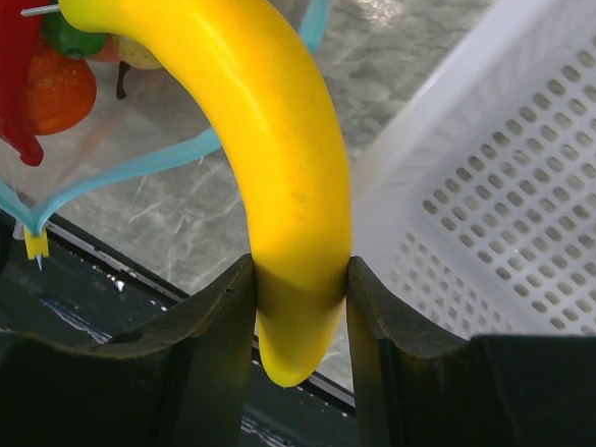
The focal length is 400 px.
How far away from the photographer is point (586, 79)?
206 mm

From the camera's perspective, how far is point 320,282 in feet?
0.41

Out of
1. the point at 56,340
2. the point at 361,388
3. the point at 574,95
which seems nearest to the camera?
the point at 361,388

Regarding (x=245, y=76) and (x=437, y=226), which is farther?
(x=437, y=226)

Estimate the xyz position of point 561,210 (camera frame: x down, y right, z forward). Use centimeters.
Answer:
(-0.8, 15.7, 22.9)

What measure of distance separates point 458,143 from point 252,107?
173 millimetres

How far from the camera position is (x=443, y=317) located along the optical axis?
273 mm

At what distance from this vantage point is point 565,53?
0.21 m

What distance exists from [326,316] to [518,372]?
0.353 ft

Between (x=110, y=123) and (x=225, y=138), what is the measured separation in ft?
0.76

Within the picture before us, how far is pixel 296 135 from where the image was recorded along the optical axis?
10.9 cm

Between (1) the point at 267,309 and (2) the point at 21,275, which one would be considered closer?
(1) the point at 267,309

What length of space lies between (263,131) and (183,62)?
30 mm

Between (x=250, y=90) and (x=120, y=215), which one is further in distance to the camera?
(x=120, y=215)

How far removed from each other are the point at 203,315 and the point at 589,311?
0.840ft

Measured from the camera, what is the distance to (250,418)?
0.35 metres

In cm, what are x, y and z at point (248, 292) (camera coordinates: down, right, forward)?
(2.1, -1.5, 12.3)

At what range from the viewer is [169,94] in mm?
284

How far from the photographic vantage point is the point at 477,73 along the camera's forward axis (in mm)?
134

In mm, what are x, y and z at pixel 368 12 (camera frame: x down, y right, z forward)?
(-125, 42, 232)

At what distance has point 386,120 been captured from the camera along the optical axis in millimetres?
248

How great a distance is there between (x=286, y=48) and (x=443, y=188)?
0.17 metres

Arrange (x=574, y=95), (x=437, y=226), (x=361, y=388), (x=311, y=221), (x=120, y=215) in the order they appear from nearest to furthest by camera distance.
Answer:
(x=361, y=388)
(x=311, y=221)
(x=574, y=95)
(x=437, y=226)
(x=120, y=215)
